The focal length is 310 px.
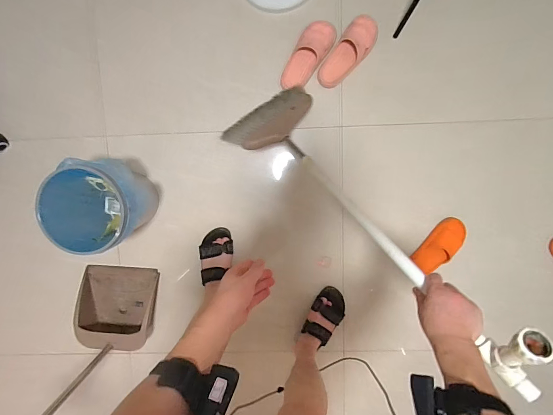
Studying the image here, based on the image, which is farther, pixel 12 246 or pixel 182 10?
pixel 12 246

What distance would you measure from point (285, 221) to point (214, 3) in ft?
2.423

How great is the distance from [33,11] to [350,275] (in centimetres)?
145.5

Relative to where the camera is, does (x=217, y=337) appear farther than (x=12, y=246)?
No

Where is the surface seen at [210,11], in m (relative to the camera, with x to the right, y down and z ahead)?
(-0.210, -0.625, 1.000)

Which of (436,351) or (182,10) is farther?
(182,10)

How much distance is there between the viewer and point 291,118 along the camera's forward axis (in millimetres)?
856

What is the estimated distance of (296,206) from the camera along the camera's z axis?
106.7 cm

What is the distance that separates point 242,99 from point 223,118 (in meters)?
0.089

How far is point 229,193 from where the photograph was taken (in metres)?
1.091

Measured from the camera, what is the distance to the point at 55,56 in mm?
1115

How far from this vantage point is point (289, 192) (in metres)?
1.049

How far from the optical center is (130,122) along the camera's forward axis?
1068 mm

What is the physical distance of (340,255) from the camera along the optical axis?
1096mm

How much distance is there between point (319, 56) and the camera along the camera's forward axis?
95.4cm

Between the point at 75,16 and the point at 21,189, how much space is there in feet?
2.211

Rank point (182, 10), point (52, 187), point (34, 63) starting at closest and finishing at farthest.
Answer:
point (52, 187) → point (182, 10) → point (34, 63)

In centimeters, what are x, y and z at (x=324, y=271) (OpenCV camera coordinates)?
(17.2, 22.8, 111.3)

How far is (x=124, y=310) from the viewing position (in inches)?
45.37

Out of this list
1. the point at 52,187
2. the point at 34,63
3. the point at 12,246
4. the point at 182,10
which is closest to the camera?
the point at 52,187

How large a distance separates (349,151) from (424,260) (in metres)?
0.447

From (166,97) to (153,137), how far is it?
0.460 feet

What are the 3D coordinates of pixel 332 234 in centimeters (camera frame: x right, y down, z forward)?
(19.4, 9.4, 108.5)
